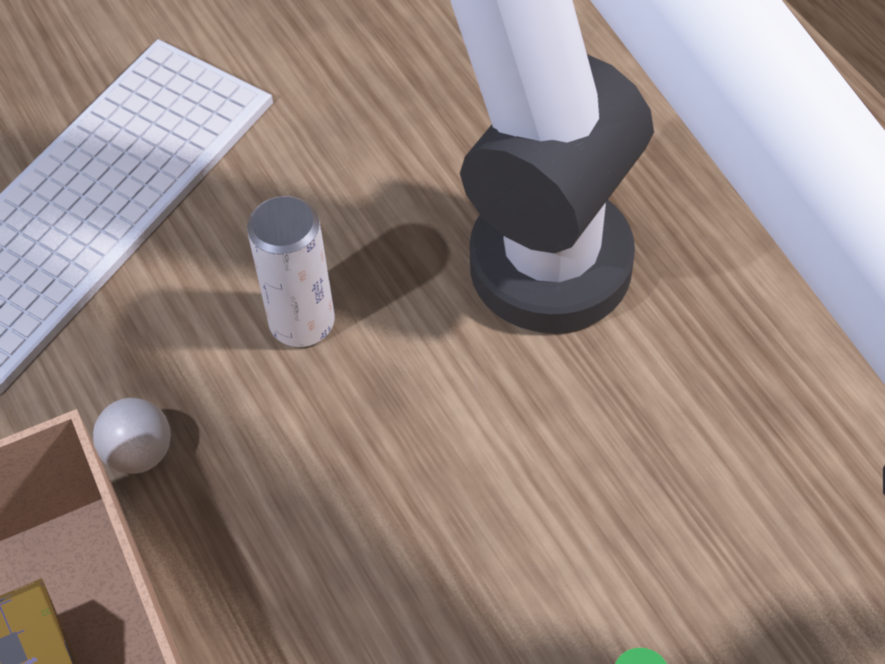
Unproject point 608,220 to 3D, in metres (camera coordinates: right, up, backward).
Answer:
(0.134, 0.090, -1.191)

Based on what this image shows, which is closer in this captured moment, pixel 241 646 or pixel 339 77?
pixel 241 646

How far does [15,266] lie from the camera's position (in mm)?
1207

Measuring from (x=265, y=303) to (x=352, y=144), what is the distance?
0.702 feet

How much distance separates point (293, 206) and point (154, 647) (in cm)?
33.0

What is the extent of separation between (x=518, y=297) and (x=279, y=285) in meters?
0.189

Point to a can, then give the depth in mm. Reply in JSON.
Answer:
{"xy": [291, 270], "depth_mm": 1082}

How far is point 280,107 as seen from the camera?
131.3 cm

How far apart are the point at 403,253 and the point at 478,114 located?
163 mm

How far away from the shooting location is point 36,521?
3.560 ft

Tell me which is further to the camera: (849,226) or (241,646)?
(241,646)

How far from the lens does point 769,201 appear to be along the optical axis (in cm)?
74.7

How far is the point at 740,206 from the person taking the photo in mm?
1239

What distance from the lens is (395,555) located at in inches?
42.25

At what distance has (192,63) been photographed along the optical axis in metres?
1.322

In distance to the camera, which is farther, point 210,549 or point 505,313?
point 505,313

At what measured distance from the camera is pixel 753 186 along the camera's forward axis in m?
0.750

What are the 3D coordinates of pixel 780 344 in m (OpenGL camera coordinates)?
(0.267, -0.010, -1.163)
